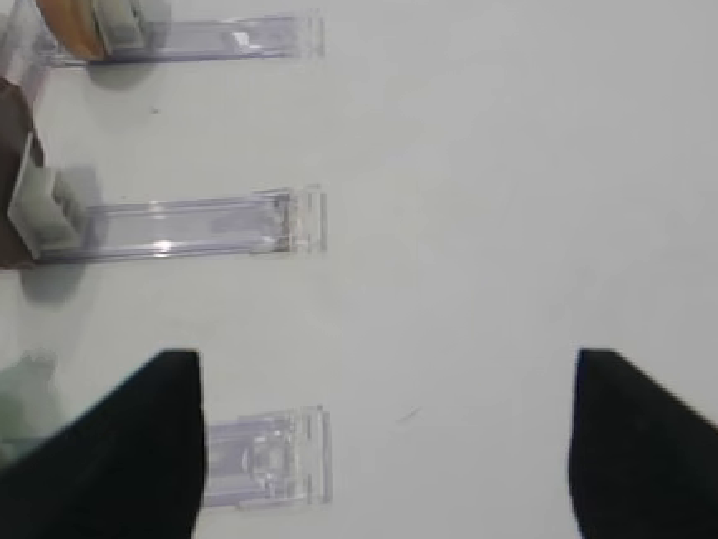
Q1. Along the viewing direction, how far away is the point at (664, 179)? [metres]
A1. Approximately 0.418 metres.

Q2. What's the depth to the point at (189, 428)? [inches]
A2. Somewhere near 4.5 inches.

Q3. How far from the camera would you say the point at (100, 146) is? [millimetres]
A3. 452 millimetres.

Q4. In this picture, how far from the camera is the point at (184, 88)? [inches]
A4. Depth: 18.7 inches.

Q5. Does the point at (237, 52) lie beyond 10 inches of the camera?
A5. yes

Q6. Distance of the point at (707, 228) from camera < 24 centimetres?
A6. no

